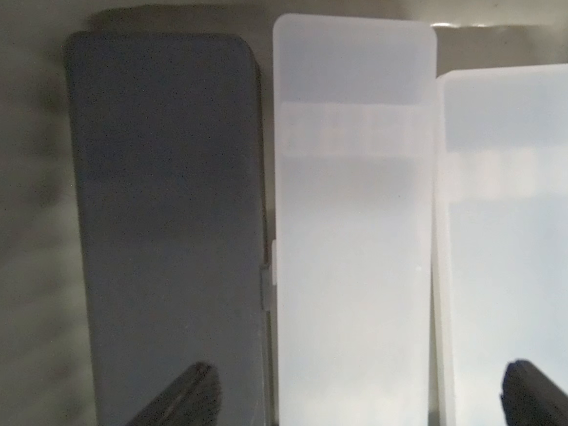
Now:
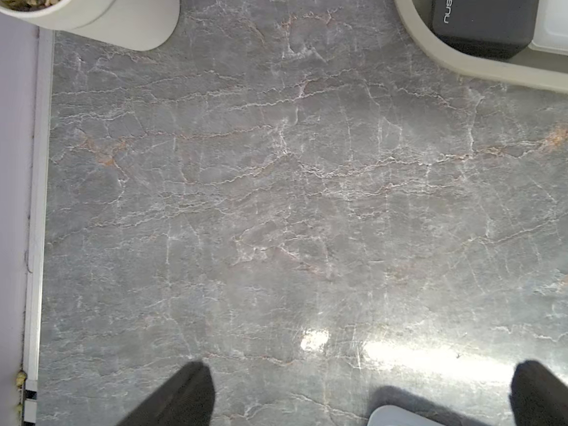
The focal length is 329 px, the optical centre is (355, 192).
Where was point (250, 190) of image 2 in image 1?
out of view
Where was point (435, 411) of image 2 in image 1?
out of view
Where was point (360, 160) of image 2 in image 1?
out of view
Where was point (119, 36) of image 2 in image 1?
out of view
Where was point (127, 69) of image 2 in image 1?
out of view
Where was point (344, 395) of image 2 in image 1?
out of view
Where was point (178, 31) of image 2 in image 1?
out of view
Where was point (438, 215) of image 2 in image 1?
out of view
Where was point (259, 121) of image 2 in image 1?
out of view
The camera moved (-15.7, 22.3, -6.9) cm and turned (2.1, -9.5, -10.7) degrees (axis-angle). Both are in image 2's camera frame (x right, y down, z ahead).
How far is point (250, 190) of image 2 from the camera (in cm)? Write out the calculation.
Match in image 1: out of view, so can't triangulate
Depth: about 27.2 cm
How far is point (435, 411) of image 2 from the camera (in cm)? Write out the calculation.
Match in image 1: out of view, so can't triangulate
Depth: about 26.5 cm
